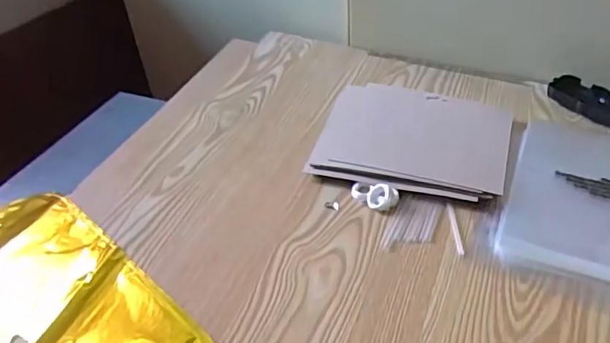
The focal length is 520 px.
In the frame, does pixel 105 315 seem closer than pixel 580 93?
Yes

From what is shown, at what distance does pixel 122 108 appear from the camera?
0.774m

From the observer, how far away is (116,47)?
1.314 meters

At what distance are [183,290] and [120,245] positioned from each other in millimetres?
92

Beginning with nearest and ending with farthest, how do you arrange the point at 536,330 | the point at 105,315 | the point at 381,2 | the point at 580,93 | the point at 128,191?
the point at 536,330, the point at 105,315, the point at 128,191, the point at 580,93, the point at 381,2

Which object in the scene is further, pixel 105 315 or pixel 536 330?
pixel 105 315

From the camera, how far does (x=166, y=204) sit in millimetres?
584

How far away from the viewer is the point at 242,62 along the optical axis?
0.800 m

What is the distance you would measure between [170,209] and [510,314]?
0.358m

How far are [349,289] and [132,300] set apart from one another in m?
0.194

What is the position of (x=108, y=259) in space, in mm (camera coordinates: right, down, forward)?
(-186, 85, 523)

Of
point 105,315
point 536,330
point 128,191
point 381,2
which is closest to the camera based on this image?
point 536,330

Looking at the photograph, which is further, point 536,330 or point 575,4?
point 575,4

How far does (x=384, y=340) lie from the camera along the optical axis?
43.4cm

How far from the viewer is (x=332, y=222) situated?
0.544 m

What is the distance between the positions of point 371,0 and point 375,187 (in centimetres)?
32.7

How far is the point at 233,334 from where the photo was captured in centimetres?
45.3

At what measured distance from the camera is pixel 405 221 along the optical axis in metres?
0.536

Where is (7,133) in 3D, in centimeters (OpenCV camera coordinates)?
(-62.9, -8.2, 118.5)

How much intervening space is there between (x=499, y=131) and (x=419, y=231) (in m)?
0.190

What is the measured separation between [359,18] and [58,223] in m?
0.475

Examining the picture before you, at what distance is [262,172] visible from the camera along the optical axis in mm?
613

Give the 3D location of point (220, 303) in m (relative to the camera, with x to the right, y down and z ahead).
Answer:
(-0.074, 0.118, 0.478)
